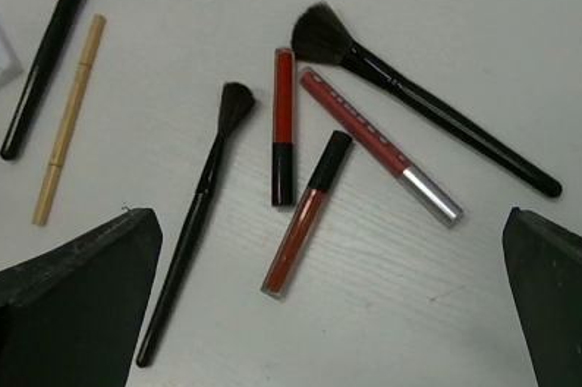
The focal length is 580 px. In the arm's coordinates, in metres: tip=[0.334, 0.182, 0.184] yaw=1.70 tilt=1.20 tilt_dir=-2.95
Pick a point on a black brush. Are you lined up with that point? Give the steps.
Black brush: at (321, 40)
Where the gripper would land, going straight down: (384, 288)
Offset right in the image: about -0.034 m
Offset up in the image: about 0.152 m
Image right, in the arm's axes = (cos(yaw), sin(yaw)) = (cos(1.70), sin(1.70)) = (-0.129, 0.992)
Image up, in the arm's axes = (-sin(yaw), cos(yaw)) = (-0.992, -0.129)
Move = offset right * image right + offset up * image up = -0.034 * (-0.129, 0.992) + 0.152 * (-0.992, -0.129) = (-0.146, -0.053) m
Target = tip + move = (0.334, 0.182) + (-0.146, -0.053) = (0.188, 0.129) m
Length of the move = sqrt((-0.146)^2 + (-0.053)^2) = 0.155 m
Lined up (within 0.02 m)? 0.155 >= 0.02, so no
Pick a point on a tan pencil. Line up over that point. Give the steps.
Tan pencil: at (54, 170)
Where the gripper would land, going straight down: (384, 288)
Offset right in the image: about -0.212 m
Offset up in the image: about 0.076 m
Image right, in the arm's axes = (cos(yaw), sin(yaw)) = (cos(1.70), sin(1.70)) = (-0.129, 0.992)
Image up, in the arm's axes = (-sin(yaw), cos(yaw)) = (-0.992, -0.129)
Move = offset right * image right + offset up * image up = -0.212 * (-0.129, 0.992) + 0.076 * (-0.992, -0.129) = (-0.048, -0.220) m
Target = tip + move = (0.334, 0.182) + (-0.048, -0.220) = (0.286, -0.038) m
Length of the move = sqrt((-0.048)^2 + (-0.220)^2) = 0.225 m
Lined up before moving (within 0.02 m)? 0.225 >= 0.02, so no
